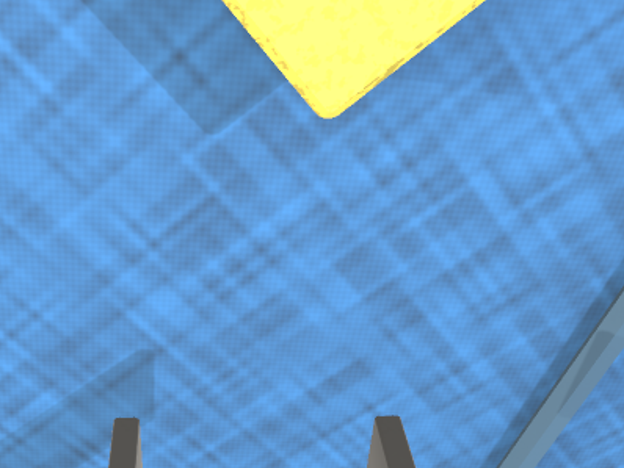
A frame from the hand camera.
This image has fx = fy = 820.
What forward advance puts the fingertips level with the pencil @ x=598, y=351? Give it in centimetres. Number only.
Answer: 6.1
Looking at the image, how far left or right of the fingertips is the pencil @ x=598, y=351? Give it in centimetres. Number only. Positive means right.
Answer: +9.2
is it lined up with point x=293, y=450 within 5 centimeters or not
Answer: no
